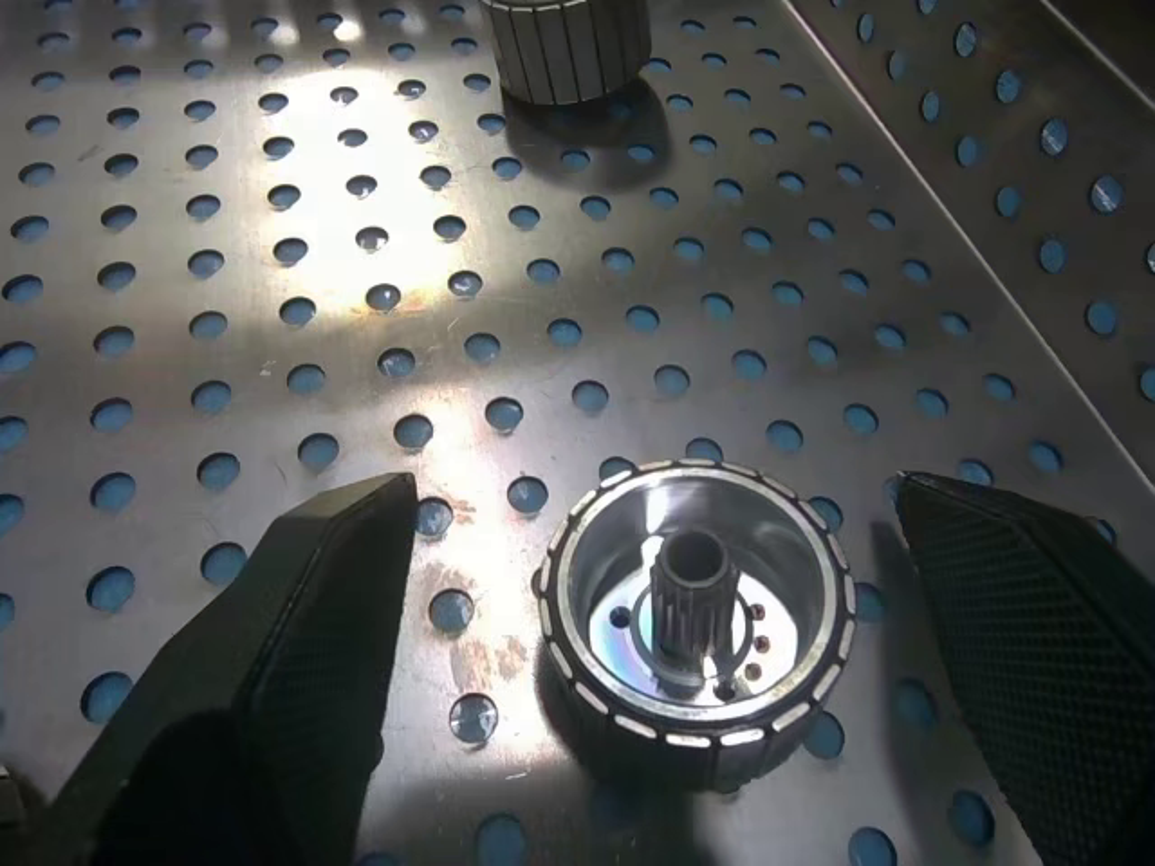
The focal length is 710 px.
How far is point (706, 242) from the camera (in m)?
0.145
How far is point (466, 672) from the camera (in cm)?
10.2
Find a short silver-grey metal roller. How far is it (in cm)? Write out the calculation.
Location: (567, 53)
Edge pixels: (495, 52), (648, 52)
Span in the image = 648 - 495 = 153 px
True span ≈ 3.5 cm
Distance from the camera = focal length · true span / span in the image = 710 · 3.5 / 153 = 16.2 cm
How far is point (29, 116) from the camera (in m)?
0.158
